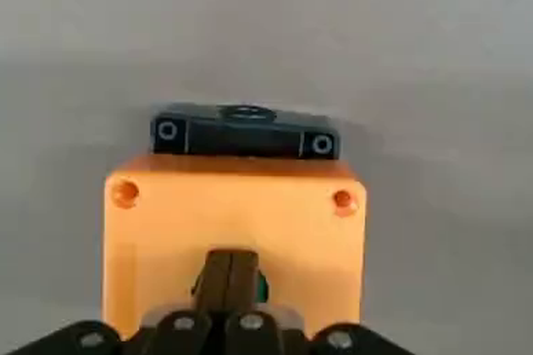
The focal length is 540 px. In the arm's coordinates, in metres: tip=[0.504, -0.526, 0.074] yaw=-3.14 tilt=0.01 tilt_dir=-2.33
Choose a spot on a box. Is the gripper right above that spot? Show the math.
Box: at (233, 209)
Where the gripper would land: (245, 203)
Gap right in the image ≈ 0.000 m
Gap up in the image ≈ 0.018 m
Image right, in the arm's axes = (cos(yaw), sin(yaw)) = (cos(-3.14), sin(-3.14)) = (-1.000, -0.002)
Image up, in the arm's axes = (-sin(yaw), cos(yaw)) = (0.002, -1.000)
Move = gap right · image right + gap up · image up = 0.000 · (-1.000, -0.002) + 0.018 · (0.002, -1.000) = (0.000, -0.018) m
Goal = tip + move = (0.504, -0.526) + (0.000, -0.018) = (0.504, -0.544) m
Length of the move = √(0.000² + (-0.018)²) = 0.018 m
Lined up (within 0.02 m)? 0.018 < 0.02, so yes
